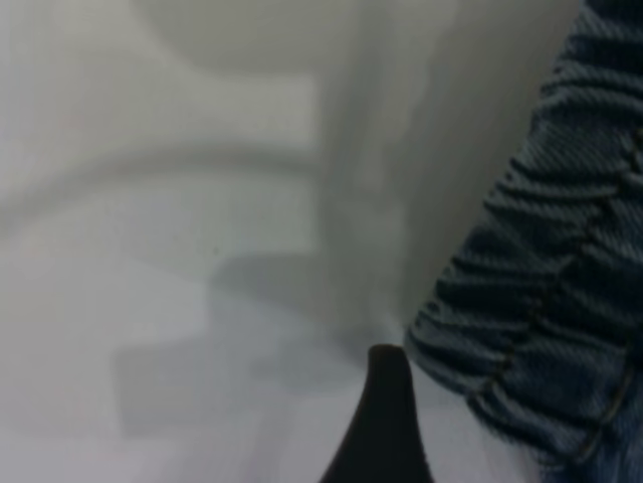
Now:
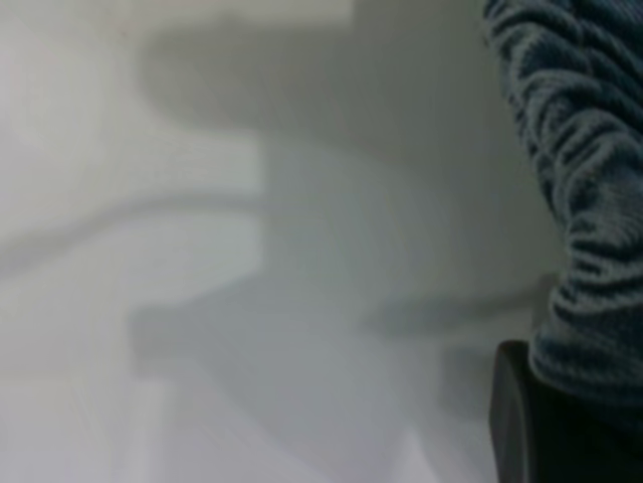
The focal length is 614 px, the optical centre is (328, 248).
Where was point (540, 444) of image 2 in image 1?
on the gripper
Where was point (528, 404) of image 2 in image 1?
on the gripper
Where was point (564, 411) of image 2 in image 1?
on the gripper
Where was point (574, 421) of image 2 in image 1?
on the gripper
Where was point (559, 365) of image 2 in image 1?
on the gripper
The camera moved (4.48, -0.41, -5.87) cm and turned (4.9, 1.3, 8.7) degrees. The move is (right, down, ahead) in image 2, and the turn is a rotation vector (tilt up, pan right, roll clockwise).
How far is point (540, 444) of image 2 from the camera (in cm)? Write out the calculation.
Same point in image 1: it moves with the camera, so can't triangulate
Depth by eye ≈ 9.1 cm
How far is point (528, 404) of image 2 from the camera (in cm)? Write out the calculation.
Same point in image 1: it moves with the camera, so can't triangulate
Depth by eye ≈ 10.3 cm
